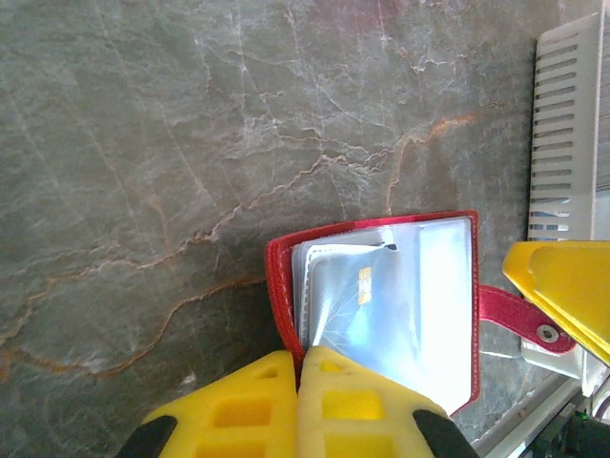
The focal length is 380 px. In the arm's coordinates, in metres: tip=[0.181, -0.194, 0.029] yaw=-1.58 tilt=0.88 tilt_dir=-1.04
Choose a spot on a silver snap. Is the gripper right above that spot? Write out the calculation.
Silver snap: pixel (547, 333)
Spot straight below the gripper: (250, 346)
Gap right in the image ≈ 0.133 m
Gap up in the image ≈ -0.018 m, after correcting for the viewing angle (in raw pixels, the point is above the landing spot)
Image right, in the arm's axes = (cos(yaw), sin(yaw)) = (cos(-1.58), sin(-1.58)) = (-0.009, -1.000)
Image up, in the arm's axes = (-sin(yaw), cos(yaw)) = (1.000, -0.009)
Move = gap right × image right + gap up × image up = 0.133 × (-0.009, -1.000) + (-0.018) × (1.000, -0.009) = (-0.019, -0.133) m
New position = tip + move = (0.181, -0.194) + (-0.019, -0.133) = (0.162, -0.327) m
Distance to move = √((-0.019)² + (-0.133)²) = 0.134 m
Lined up (within 0.02 m)? 0.134 ≥ 0.02, so no
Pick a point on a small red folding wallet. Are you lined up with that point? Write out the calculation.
Small red folding wallet: pixel (497, 305)
Spot straight below the gripper: (250, 346)
Gap right in the image ≈ 0.141 m
Gap up in the image ≈ -0.010 m, after correcting for the viewing angle (in raw pixels, the point is above the landing spot)
Image right, in the arm's axes = (cos(yaw), sin(yaw)) = (cos(-1.58), sin(-1.58)) = (-0.009, -1.000)
Image up, in the arm's axes = (-sin(yaw), cos(yaw)) = (1.000, -0.009)
Move = gap right × image right + gap up × image up = 0.141 × (-0.009, -1.000) + (-0.010) × (1.000, -0.009) = (-0.011, -0.141) m
New position = tip + move = (0.181, -0.194) + (-0.011, -0.141) = (0.170, -0.335) m
Distance to move = √((-0.011)² + (-0.141)²) = 0.141 m
Lined up (within 0.02 m)? 0.141 ≥ 0.02, so no
